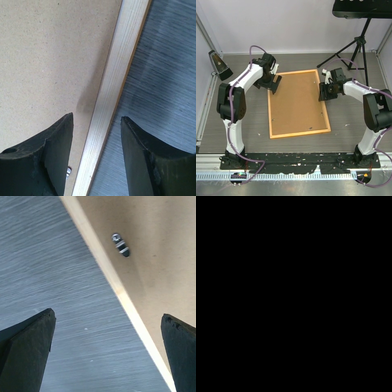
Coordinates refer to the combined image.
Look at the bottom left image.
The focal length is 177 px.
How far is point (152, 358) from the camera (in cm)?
26.9
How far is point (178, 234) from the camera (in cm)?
15.6
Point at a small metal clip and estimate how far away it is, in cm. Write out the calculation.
Position in the image: (121, 245)
Endpoints: (113, 234), (128, 256)
Apparent size = sqrt((128 - 113)^2 + (256 - 234)^2) = 27 px
Physical size ≈ 2.5 cm
Depth = focal length * physical size / apparent size = 177 * 2.5 / 27 = 16.4 cm
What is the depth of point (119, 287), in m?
0.18
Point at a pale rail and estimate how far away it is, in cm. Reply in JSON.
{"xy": [102, 263], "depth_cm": 16.7}
